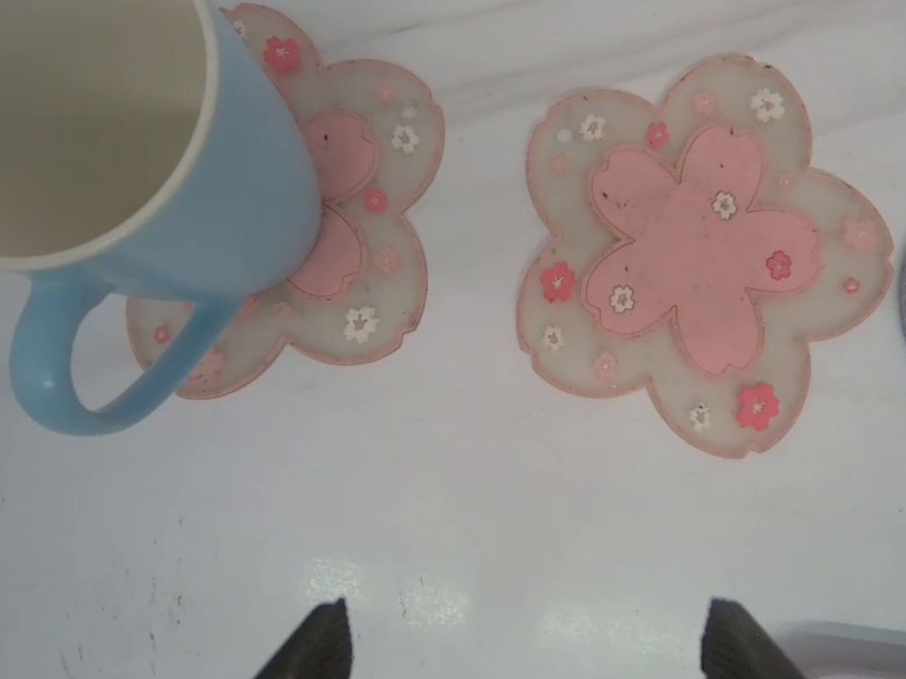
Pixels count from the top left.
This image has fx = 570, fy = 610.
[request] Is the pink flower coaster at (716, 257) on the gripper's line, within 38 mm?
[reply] No
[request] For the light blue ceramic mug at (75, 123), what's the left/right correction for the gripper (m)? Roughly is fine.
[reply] Left 0.14 m
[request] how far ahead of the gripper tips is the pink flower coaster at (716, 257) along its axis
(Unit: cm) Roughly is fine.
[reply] About 16 cm
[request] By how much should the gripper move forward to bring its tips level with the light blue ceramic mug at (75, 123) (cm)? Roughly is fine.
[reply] About 12 cm
